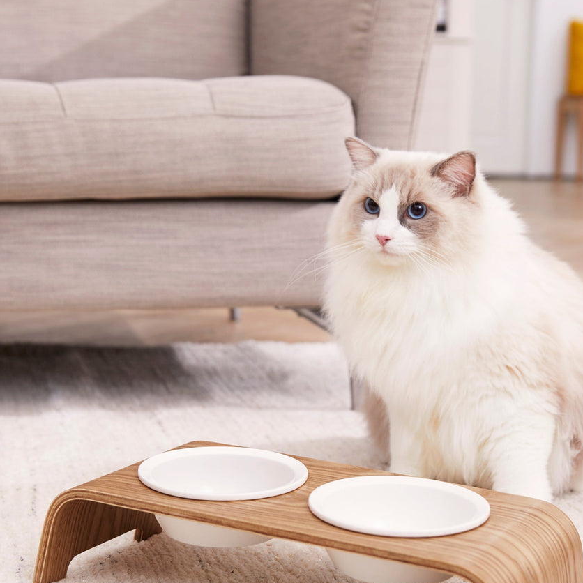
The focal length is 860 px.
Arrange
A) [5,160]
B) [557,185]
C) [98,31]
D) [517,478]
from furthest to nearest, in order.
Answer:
[557,185] → [98,31] → [5,160] → [517,478]

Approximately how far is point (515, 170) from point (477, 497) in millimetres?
5488

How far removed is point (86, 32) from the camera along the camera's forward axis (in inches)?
82.8

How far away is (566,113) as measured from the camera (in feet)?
19.2

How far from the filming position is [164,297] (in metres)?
1.51

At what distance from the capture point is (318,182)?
1493 mm

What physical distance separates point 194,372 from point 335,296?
76cm

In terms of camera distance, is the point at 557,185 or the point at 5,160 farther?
the point at 557,185

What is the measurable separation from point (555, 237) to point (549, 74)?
2793 millimetres

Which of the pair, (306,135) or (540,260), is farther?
(306,135)

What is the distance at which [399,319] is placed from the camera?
3.46 ft

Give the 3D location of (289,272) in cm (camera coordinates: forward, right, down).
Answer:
(154, 0, -3)

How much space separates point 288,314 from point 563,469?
1344 millimetres

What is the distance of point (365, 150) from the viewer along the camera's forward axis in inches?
42.7

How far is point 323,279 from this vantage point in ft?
4.92

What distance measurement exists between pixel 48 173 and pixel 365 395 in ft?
2.07

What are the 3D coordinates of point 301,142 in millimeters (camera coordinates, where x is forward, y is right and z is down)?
(1468, 17, -252)

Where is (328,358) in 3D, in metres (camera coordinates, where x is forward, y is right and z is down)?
(1.92, 0.08, 0.15)

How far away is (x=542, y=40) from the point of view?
5.75m

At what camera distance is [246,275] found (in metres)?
1.53

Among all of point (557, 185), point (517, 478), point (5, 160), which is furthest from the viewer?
point (557, 185)

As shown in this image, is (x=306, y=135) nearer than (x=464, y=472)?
No

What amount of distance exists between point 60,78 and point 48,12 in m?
0.15
